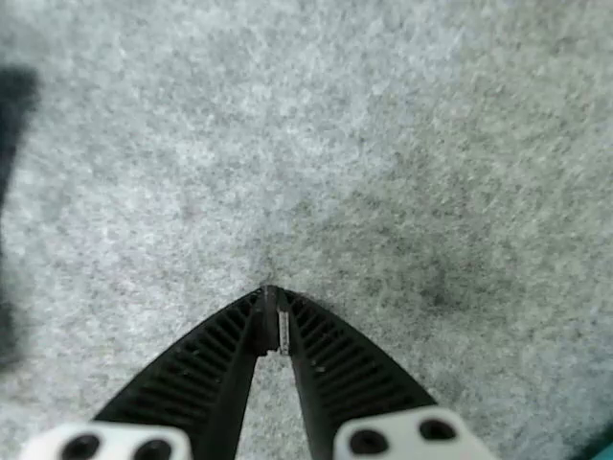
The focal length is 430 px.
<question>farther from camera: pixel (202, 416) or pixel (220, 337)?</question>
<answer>pixel (220, 337)</answer>
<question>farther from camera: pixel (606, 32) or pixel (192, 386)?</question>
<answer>pixel (606, 32)</answer>
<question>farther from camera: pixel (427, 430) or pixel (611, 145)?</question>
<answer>pixel (611, 145)</answer>
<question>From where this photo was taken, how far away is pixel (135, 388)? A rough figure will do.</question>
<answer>approx. 9 cm</answer>
